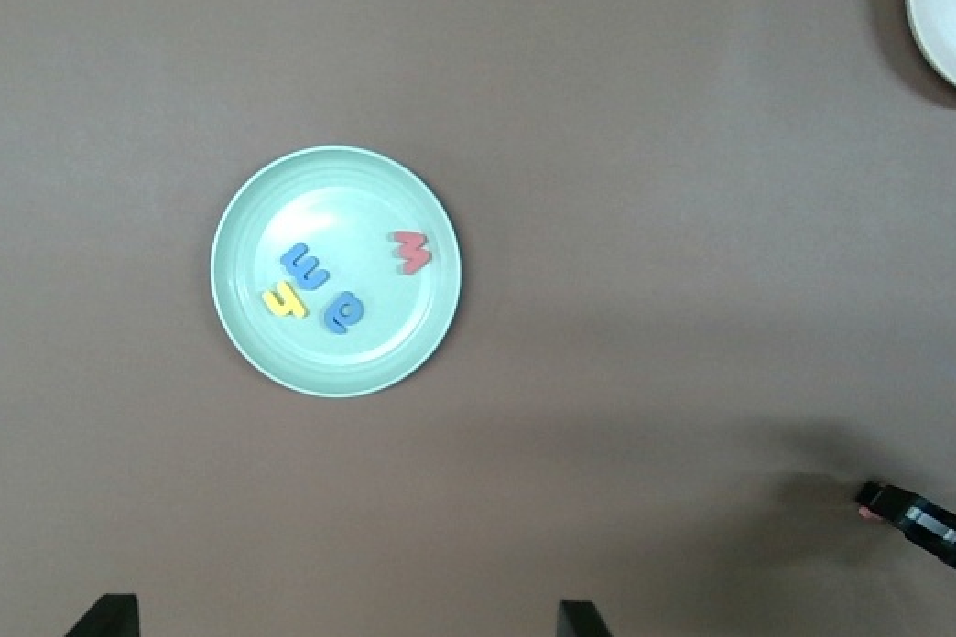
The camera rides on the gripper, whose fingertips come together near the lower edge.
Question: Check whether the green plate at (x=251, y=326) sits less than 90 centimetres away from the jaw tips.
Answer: Yep.

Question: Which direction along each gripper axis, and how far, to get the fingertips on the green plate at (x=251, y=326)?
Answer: Left 10.7 centimetres / up 5.8 centimetres / forward 42.6 centimetres.

